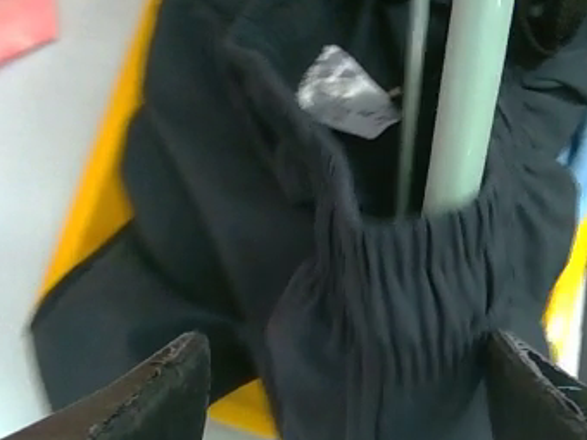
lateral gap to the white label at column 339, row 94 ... left 0.004 m
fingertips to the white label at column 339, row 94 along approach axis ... 0.162 m
